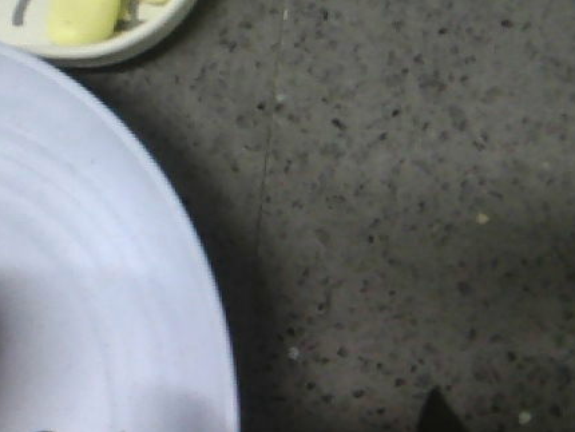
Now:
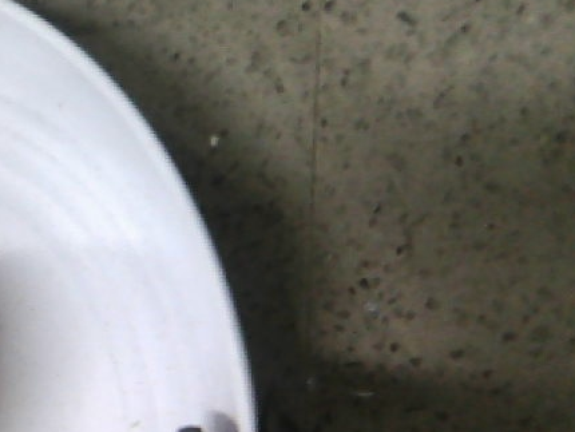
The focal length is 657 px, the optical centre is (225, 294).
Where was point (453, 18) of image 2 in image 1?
[375, 127]
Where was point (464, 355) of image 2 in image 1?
[365, 394]
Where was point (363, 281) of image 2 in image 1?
[290, 330]
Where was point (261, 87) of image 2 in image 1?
[220, 166]
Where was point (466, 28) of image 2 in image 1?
[383, 136]
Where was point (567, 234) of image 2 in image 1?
[449, 304]
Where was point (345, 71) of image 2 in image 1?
[288, 160]
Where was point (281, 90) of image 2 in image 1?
[236, 170]
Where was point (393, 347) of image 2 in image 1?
[310, 385]
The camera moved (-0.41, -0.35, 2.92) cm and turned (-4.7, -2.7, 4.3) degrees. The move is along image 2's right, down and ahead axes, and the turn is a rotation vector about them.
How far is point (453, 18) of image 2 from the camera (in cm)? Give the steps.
Match in image 1: (375, 127)
Lens distortion: small
Without the rotation = (375, 127) rotated by (4.7, 2.7, -4.3) degrees = (397, 53)
Parallax in x = 397 - 453 = -56 px
Pixels from centre = 397 - 225 = 172 px
Depth = (focal length * move right - pixels from centre * move ahead) / parallax = (657 * (-0.41) - 172 * 2.92) / (-56) = (-269.37 - 502.24) / (-56) = -771.61 / (-56) = 13.8 cm
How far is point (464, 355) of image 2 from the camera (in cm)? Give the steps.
Match in image 1: (365, 394)
Lens distortion: small
Without the rotation = (365, 394) rotated by (4.7, 2.7, -4.3) degrees = (402, 328)
Parallax in x = 402 - 464 = -62 px
Pixels from centre = 402 - 225 = 177 px
Depth = (focal length * move right - pixels from centre * move ahead) / parallax = (657 * (-0.41) - 177 * 2.92) / (-62) = (-269.37 - 516.84) / (-62) = -786.21 / (-62) = 12.7 cm
